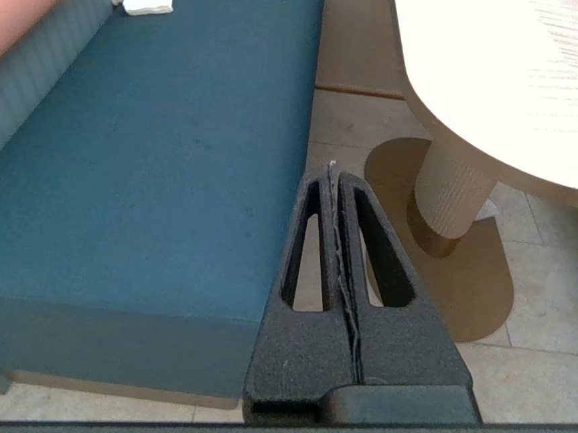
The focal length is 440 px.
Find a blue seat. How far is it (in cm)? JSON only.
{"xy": [94, 264], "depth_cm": 61.3}
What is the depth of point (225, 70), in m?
0.947
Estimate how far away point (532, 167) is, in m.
0.363
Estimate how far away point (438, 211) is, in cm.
106.7
